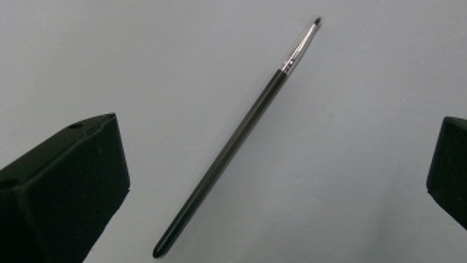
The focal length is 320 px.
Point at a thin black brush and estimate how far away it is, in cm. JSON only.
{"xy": [231, 146], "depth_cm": 16.1}
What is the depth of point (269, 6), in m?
0.17
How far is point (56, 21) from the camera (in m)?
0.17
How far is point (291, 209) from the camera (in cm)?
15.8
